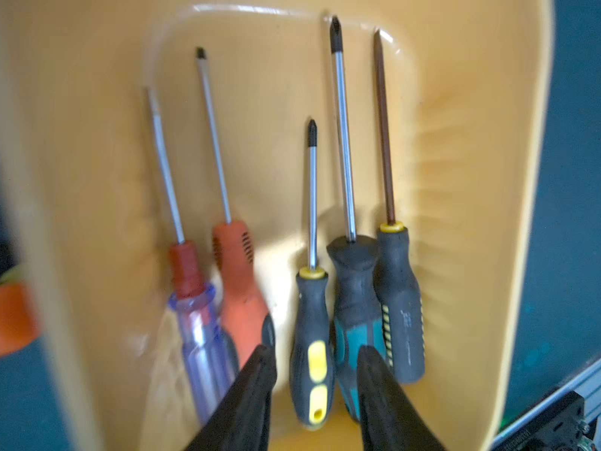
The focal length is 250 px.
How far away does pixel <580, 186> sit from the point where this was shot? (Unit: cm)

20.2 centimeters

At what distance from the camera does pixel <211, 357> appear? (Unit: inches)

5.0 inches

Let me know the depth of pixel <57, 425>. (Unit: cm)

13.4 centimeters

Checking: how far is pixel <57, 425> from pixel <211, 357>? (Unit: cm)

8.3 centimeters

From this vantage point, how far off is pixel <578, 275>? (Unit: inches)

8.9 inches

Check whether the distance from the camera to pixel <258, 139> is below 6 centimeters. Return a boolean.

false

